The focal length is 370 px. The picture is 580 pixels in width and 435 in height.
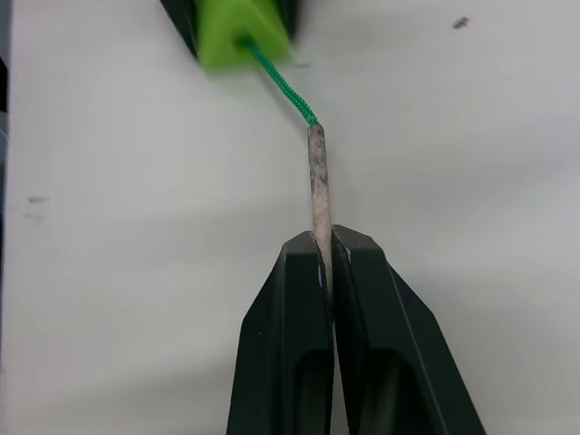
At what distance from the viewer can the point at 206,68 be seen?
0.125 m

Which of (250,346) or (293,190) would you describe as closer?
(250,346)

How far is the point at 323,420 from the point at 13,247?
100 millimetres

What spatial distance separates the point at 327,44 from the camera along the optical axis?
127 mm

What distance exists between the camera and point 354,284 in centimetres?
6.9

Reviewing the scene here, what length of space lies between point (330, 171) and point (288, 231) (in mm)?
22

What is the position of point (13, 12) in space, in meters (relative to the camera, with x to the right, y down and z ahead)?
(-0.107, -0.079, 0.139)

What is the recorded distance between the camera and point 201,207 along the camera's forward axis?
4.19 inches

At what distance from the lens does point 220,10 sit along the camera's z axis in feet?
0.361

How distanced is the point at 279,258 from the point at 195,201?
0.041 metres

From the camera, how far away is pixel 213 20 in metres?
0.113

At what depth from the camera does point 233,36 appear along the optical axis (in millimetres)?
116

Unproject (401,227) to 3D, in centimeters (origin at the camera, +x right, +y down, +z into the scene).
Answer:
(3.1, 0.3, 10.2)

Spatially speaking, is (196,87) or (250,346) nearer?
(250,346)

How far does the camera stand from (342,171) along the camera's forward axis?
107 mm

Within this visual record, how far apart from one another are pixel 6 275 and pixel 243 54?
0.098 metres

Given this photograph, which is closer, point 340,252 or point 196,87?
point 340,252
